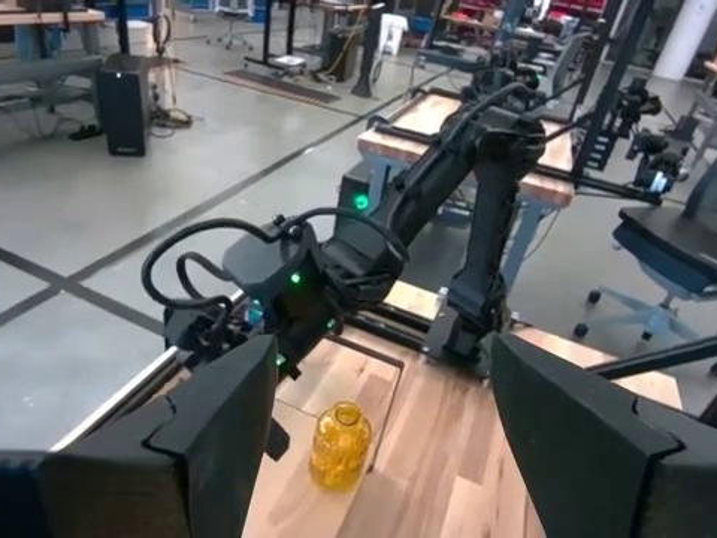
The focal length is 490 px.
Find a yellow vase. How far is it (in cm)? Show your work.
Location: (341, 434)
Endpoints: (332, 489), (349, 402)
Apparent size = √((349 − 332)² + (489 − 402)²) = 89 px
Physical size ≈ 9.8 cm
Distance = focal length × physical size ÷ apparent size = 490 × 9.8 ÷ 89 = 54.0 cm
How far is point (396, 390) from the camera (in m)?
0.737
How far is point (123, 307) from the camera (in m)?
2.111
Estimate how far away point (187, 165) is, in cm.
350.4
